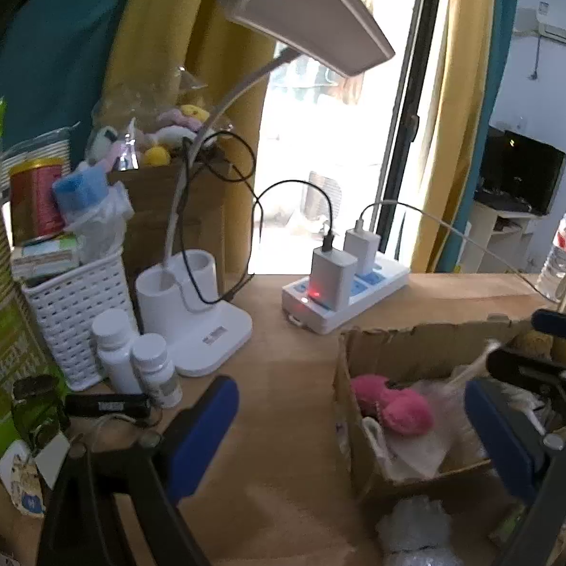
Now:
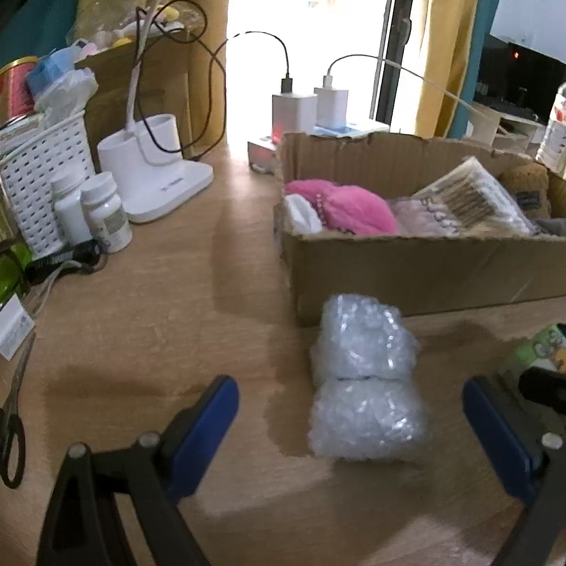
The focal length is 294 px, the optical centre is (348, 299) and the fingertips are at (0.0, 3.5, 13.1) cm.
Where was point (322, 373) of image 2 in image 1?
[391, 546]
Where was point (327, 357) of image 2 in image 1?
[398, 541]
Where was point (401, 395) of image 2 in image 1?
[445, 556]
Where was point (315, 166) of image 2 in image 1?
[363, 354]
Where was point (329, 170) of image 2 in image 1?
[374, 357]
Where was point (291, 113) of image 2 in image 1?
[333, 279]
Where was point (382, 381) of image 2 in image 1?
[433, 549]
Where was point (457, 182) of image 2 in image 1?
[482, 372]
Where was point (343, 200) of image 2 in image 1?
[400, 415]
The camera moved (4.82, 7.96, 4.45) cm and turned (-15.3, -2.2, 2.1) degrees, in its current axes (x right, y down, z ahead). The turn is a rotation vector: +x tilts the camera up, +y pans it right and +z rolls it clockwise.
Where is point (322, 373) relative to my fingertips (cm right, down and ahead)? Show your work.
Match in image 1: (391, 546)
Lens distortion: too large to triangulate
Estimated depth ≈ 11.5 cm
Right of the camera = (x - centre x) · depth / focal length = (322 - 348) · 11.5 / 294 = -1.0 cm
Down from the camera = (y - centre y) · depth / focal length = (373 - 299) · 11.5 / 294 = 2.9 cm
Offset = (right, down, depth) - fingertips = (-1.0, 2.9, 11.5) - (0.0, 3.5, 13.1) = (-1.0, -0.6, -1.6) cm
Would closing now pinch that exact spot? yes
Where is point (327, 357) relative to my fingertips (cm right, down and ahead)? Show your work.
Match in image 1: (398, 541)
Lens distortion: too large to triangulate
Estimated depth ≈ 11.5 cm
Right of the camera = (x - centre x) · depth / focal length = (327 - 348) · 11.5 / 294 = -0.8 cm
Down from the camera = (y - centre y) · depth / focal length = (357 - 299) · 11.5 / 294 = 2.3 cm
Offset = (right, down, depth) - fingertips = (-0.8, 2.3, 11.5) - (0.0, 3.5, 13.1) = (-0.8, -1.2, -1.6) cm
Would closing now pinch that exact spot? maybe
